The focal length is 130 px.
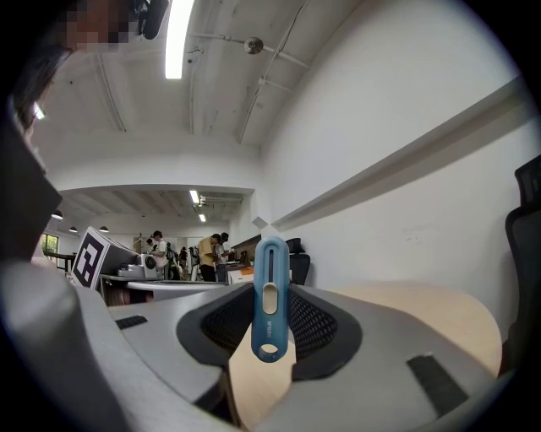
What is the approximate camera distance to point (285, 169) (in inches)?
62.00

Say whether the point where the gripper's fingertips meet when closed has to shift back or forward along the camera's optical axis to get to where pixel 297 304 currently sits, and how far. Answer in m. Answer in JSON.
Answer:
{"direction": "back", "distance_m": 0.022}

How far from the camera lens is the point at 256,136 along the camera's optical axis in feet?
7.213

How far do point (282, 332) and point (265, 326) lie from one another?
1.5 centimetres

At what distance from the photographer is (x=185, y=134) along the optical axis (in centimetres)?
184.5

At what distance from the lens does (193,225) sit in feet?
16.700

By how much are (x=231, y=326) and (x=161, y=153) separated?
8.615ft

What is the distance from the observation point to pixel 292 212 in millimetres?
1458

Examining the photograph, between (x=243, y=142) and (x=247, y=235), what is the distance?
2.415 meters

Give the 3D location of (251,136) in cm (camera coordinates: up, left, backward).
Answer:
(156.7, 38.3, -217.5)

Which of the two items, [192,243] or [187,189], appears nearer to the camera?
[187,189]

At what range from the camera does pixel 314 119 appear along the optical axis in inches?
41.50

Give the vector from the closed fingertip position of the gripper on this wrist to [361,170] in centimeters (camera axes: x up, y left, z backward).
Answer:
(35.6, -58.0, -58.4)

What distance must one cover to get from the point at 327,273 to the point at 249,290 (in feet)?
4.186

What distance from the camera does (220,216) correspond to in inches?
212.44

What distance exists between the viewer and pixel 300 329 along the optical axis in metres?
0.075

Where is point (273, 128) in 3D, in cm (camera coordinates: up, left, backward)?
(152.3, -3.2, -190.6)

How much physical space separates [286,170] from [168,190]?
6.116 feet

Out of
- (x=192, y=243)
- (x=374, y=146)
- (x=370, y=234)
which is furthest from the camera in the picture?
(x=192, y=243)

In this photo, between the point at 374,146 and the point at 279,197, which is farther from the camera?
the point at 279,197

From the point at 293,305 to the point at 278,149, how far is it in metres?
1.978

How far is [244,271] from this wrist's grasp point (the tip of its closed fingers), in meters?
1.862

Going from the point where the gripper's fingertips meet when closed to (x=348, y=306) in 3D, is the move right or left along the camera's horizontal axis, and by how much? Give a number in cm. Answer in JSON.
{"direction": "right", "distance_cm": 5.3}

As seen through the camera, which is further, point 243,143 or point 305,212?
point 243,143

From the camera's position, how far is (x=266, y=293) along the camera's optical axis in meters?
0.095

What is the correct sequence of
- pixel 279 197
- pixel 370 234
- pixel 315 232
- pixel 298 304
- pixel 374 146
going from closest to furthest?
pixel 298 304 → pixel 374 146 → pixel 370 234 → pixel 315 232 → pixel 279 197

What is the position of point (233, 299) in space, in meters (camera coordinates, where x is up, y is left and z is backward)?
(-0.057, 0.026, -0.078)
